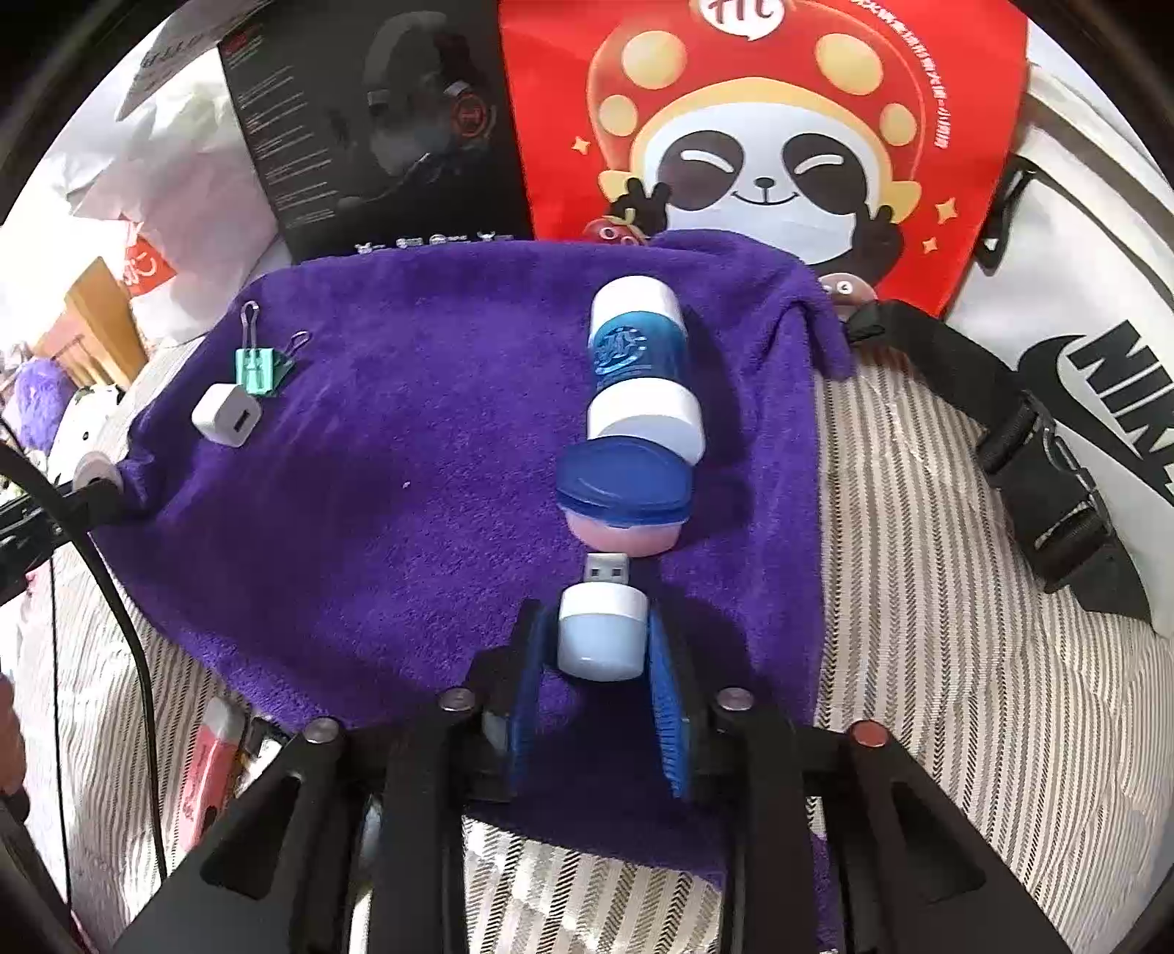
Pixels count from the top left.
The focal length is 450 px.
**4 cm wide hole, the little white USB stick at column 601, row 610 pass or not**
Yes

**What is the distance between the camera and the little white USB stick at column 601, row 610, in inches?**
In this image, the depth of the little white USB stick at column 601, row 610 is roughly 4 in.

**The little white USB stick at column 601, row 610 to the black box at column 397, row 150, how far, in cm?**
The little white USB stick at column 601, row 610 and the black box at column 397, row 150 are 26 cm apart.

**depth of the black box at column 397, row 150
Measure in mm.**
The black box at column 397, row 150 lies at roughly 181 mm from the camera.

